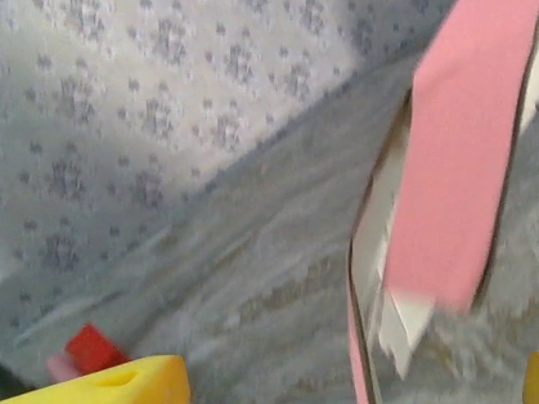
- How far should you strafe to line up with the red block? Round it. Use a full sentence.
- With respect to the gripper tips, the lateral displacement of the red block is 23 cm to the left.
- Estimate how far from the lens the red block is. Round it. Use a full sentence.
- The red block lies at roughly 44 cm from the camera.
